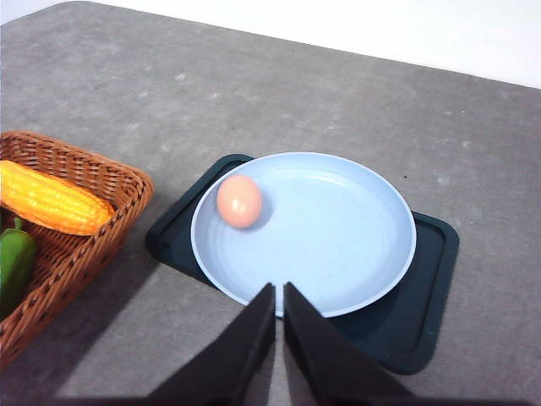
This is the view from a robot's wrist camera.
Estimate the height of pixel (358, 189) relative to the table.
about 20 millimetres
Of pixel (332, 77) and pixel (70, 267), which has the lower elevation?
pixel (332, 77)
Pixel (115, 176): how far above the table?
about 52 millimetres
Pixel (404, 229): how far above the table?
about 29 millimetres
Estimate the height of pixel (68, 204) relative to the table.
about 47 millimetres
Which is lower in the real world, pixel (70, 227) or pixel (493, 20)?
pixel (70, 227)
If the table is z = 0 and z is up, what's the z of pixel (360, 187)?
about 21 millimetres
